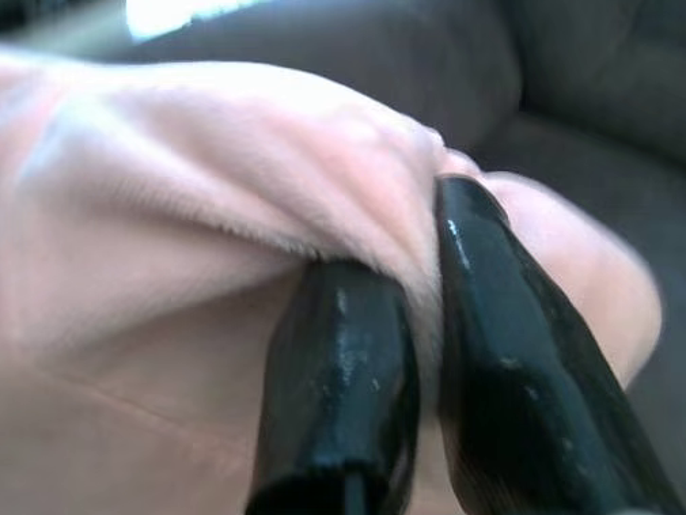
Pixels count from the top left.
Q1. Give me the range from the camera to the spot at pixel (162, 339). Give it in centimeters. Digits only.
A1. 8.3

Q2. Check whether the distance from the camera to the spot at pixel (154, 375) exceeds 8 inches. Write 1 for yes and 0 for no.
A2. 0

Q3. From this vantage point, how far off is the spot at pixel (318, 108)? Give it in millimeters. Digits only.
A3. 75

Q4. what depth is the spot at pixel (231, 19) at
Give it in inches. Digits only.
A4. 20.2

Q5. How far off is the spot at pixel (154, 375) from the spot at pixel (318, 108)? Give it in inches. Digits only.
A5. 1.9

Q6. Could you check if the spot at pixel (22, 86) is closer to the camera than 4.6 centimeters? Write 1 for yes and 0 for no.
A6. 0

